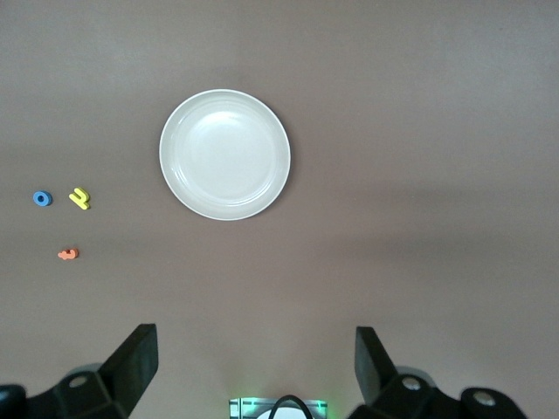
Between the spot at pixel (289, 111) and the spot at pixel (251, 403), the one that comes first in depth is the spot at pixel (289, 111).
Relative to the camera, the beige plate at (224, 154) sits at a depth of 53.1 cm.
Between the spot at pixel (517, 280) and the spot at pixel (347, 63), the greater distance from the camera belongs to the spot at pixel (517, 280).
The distance between the lens and the spot at pixel (478, 237) is 57.0 cm.
